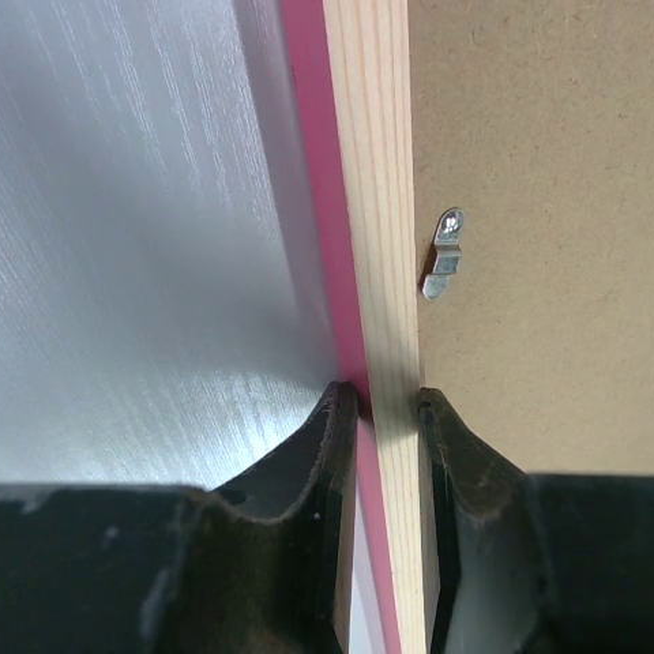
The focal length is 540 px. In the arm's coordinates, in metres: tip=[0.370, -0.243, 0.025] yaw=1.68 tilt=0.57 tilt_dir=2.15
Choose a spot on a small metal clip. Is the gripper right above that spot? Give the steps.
Small metal clip: pixel (440, 252)
Where the gripper would land: (387, 395)
Offset right in the picture ≈ 0.014 m
Offset up in the picture ≈ 0.043 m
Picture right, in the arm's axes = (cos(yaw), sin(yaw)) = (cos(1.68), sin(1.68)) = (-0.109, 0.994)
Picture up, in the arm's axes = (-sin(yaw), cos(yaw)) = (-0.994, -0.109)
Move = offset right × picture right + offset up × picture up = 0.014 × (-0.109, 0.994) + 0.043 × (-0.994, -0.109) = (-0.044, 0.009) m
Goal = tip + move = (0.370, -0.243) + (-0.044, 0.009) = (0.326, -0.234) m
Distance to move = √((-0.044)² + 0.009²) = 0.045 m
Lined up (within 0.02 m)? 0.045 ≥ 0.02, so no
